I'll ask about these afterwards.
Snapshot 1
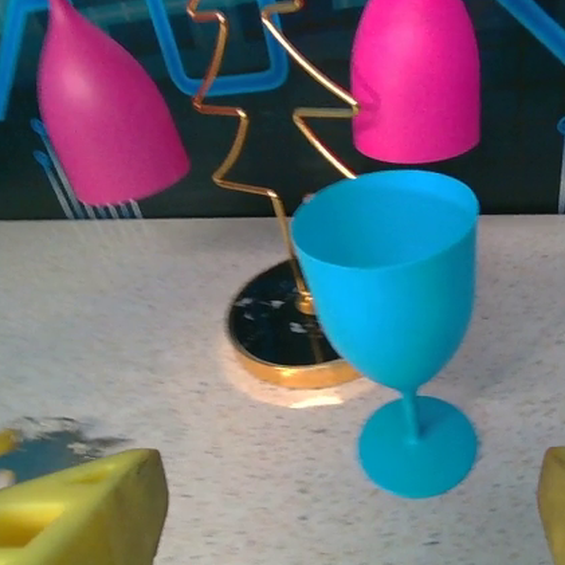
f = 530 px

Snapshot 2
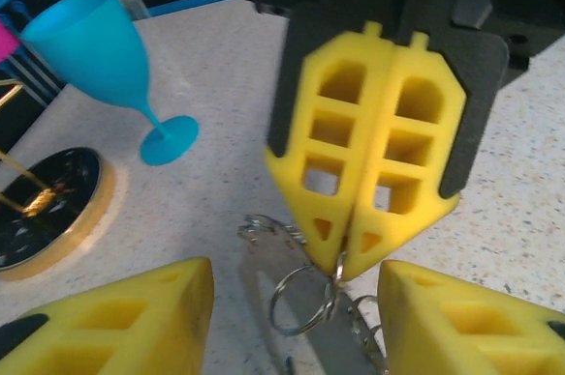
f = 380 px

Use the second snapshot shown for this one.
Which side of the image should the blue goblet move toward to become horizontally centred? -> Right
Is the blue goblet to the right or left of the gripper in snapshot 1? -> Right
